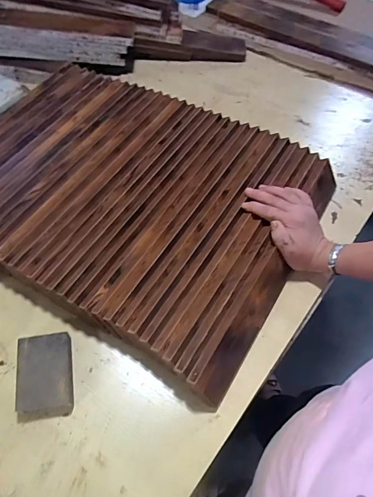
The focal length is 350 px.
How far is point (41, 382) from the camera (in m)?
0.45
